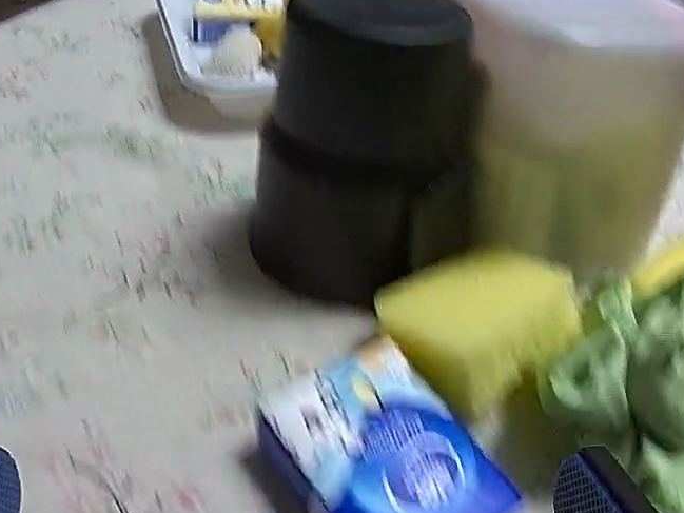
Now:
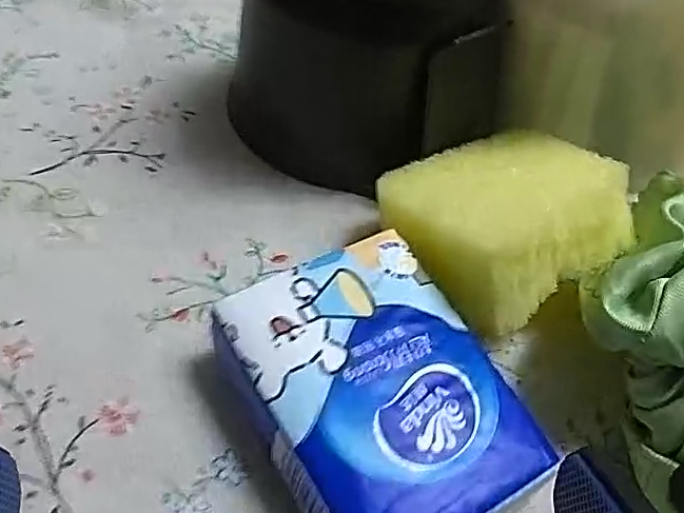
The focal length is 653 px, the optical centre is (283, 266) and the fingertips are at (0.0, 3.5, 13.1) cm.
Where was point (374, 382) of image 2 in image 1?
[383, 456]
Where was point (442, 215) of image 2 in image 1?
[426, 325]
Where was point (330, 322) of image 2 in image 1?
[347, 414]
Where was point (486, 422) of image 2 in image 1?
[469, 483]
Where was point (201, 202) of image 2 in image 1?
[236, 325]
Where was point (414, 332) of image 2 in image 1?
[411, 417]
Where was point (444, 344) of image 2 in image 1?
[433, 425]
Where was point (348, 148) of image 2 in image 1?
[351, 270]
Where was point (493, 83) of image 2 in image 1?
[464, 211]
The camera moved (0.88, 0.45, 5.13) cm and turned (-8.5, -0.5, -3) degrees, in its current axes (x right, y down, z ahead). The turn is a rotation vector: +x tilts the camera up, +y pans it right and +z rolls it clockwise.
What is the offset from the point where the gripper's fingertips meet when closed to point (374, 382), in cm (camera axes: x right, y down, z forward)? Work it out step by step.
Match in image 1: (383, 456)
Lens distortion: too large to triangulate
Estimated depth ≈ 13.7 cm
Right of the camera = (x - centre x) * depth / focal length = (374 - 283) * 13.7 / 653 = 1.9 cm
Down from the camera = (y - centre y) * depth / focal length = (382 - 266) * 13.7 / 653 = 2.4 cm
Offset = (right, down, depth) - fingertips = (1.9, 2.4, 13.7) - (0.0, 3.5, 13.1) = (1.9, -1.1, 0.6) cm
Would closing now pinch that exact spot? maybe
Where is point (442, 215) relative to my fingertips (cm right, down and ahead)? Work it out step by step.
Match in image 1: (426, 325)
Lens distortion: too large to triangulate
Estimated depth ≈ 15.6 cm
Right of the camera = (x - centre x) * depth / focal length = (442 - 283) * 15.6 / 653 = 3.8 cm
Down from the camera = (y - centre y) * depth / focal length = (215 - 266) * 15.6 / 653 = -1.2 cm
Offset = (right, down, depth) - fingertips = (3.8, -1.2, 15.6) - (0.0, 3.5, 13.1) = (3.8, -4.7, 2.5) cm
Would closing now pinch that exact spot? no
